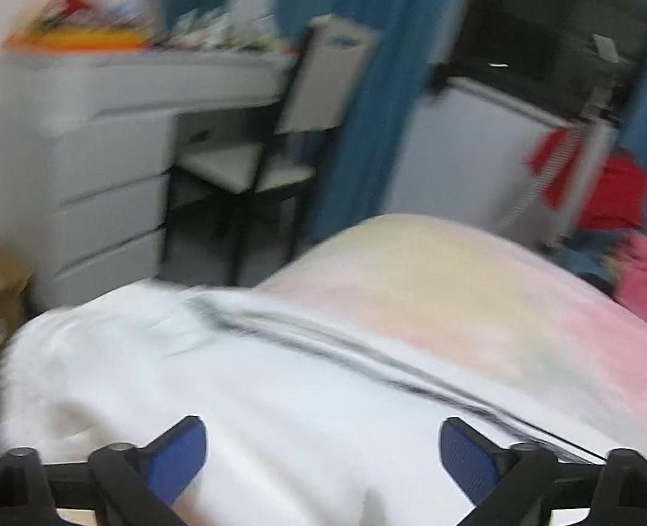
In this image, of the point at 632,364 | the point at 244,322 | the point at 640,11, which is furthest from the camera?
the point at 640,11

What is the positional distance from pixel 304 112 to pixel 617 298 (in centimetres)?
109.3

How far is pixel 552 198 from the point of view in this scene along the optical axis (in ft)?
4.187

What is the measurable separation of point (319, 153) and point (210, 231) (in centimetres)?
62.5

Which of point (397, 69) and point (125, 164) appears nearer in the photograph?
point (125, 164)

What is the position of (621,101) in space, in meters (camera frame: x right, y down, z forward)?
(1.141, -0.662, 1.409)

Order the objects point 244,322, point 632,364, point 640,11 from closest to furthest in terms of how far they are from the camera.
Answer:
point 244,322
point 632,364
point 640,11

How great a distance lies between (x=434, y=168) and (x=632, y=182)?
2.707 feet

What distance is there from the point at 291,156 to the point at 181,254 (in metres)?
0.602

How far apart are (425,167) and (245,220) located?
84.1 centimetres

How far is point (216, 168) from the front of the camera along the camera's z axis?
142.9cm

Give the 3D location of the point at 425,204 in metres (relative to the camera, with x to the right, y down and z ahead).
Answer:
(0.425, -0.252, 1.877)

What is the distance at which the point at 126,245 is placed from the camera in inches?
46.12

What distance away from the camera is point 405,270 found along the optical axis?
557 mm

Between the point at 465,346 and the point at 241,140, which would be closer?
the point at 465,346

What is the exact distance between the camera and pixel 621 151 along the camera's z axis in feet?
3.917

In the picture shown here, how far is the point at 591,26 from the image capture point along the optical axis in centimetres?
137.6

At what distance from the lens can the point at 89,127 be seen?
894mm

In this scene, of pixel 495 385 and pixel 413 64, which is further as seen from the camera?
pixel 413 64

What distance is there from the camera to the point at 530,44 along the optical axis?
5.016 feet

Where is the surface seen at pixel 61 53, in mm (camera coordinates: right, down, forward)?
(-588, -494, 828)

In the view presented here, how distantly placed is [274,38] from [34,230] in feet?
3.565

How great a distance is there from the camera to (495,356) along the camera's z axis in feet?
1.488
